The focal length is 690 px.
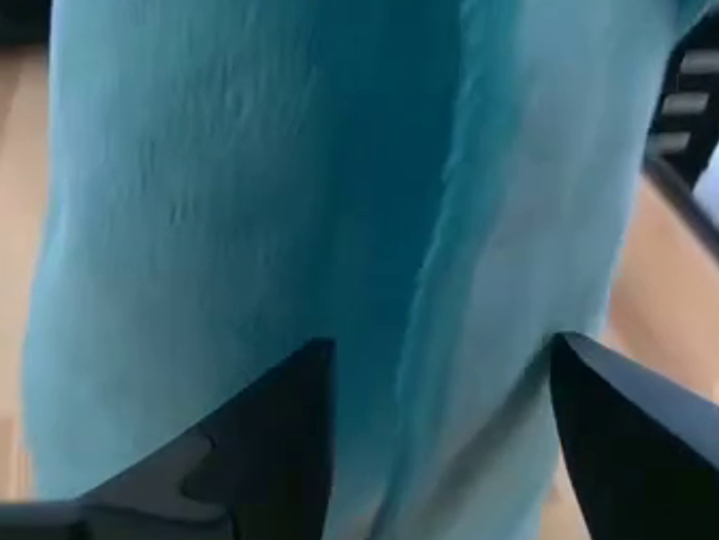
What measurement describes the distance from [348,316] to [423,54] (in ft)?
0.131

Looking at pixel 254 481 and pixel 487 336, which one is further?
pixel 487 336

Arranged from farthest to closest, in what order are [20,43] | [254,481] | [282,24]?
1. [20,43]
2. [282,24]
3. [254,481]

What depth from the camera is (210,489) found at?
6.2 cm

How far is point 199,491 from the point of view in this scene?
0.062 metres

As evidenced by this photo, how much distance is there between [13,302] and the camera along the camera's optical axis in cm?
30.0

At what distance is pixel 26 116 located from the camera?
15.61 inches

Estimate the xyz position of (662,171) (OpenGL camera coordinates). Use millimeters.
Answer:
(183, 59, -409)

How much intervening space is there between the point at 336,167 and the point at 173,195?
0.084ft

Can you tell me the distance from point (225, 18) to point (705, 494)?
7.8 cm

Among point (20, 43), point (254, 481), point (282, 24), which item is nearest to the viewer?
point (254, 481)

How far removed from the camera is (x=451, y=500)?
11.2 cm

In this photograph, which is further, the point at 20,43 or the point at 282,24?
the point at 20,43

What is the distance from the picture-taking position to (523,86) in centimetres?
8.2

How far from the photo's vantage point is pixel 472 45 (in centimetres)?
8.1

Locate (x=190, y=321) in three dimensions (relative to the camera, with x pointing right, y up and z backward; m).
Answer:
(-0.027, -0.008, -0.111)

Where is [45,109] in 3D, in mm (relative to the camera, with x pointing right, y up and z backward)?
(-183, 94, -403)

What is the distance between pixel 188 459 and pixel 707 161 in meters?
0.694

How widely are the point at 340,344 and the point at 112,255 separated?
0.039 meters

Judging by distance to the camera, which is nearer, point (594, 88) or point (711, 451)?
point (711, 451)

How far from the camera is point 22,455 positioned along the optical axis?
0.822ft

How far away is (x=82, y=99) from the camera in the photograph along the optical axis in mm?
104

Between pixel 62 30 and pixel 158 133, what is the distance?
0.023 metres
